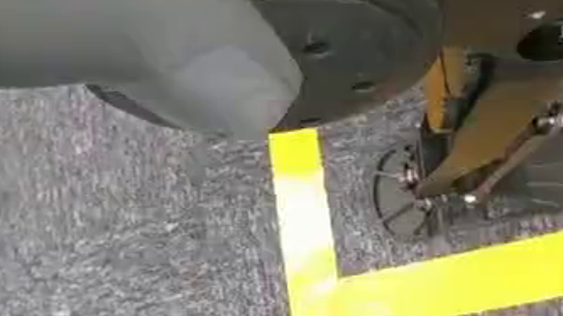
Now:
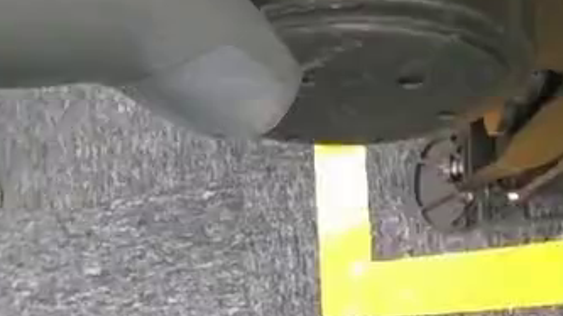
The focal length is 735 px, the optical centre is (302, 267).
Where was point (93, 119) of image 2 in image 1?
[51, 161]
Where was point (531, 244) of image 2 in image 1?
[493, 245]
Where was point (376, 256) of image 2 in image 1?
[342, 272]
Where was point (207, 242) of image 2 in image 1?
[173, 274]
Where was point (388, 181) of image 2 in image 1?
[347, 197]
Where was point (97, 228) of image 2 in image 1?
[63, 271]
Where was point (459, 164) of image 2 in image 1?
[413, 172]
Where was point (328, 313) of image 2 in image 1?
out of view
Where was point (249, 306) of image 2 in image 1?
out of view
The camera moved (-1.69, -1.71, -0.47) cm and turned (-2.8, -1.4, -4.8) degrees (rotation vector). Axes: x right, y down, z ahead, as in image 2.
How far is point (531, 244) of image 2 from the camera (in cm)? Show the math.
Match in image 1: (493, 245)
Lens distortion: small
With the camera's turn undone = (493, 245) rotated by (2.8, 1.4, 4.8) degrees = (515, 226)
Disparity in y = 226 - 244 = -18 px
Pixels from centre = 226 - 267 = -41 px
Depth = (focal length * move down - pixels from centre * move ahead) / disparity = (735 * (-1.71) - (-41) * (-0.47)) / (-18) = (-1256.85 - 19.27) / (-18) = -1276.12 / (-18) = 70.9 cm
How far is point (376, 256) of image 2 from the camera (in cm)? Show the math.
Match in image 1: (342, 272)
Lens distortion: small
With the camera's turn undone = (342, 272) rotated by (2.8, 1.4, 4.8) degrees = (361, 240)
Disparity in y = 240 - 256 = -16 px
Pixels from centre = 240 - 267 = -27 px
Depth = (focal length * move down - pixels from centre * move ahead) / disparity = (735 * (-1.71) - (-27) * (-0.47)) / (-16) = (-1256.85 - 12.69) / (-16) = -1269.54 / (-16) = 79.3 cm
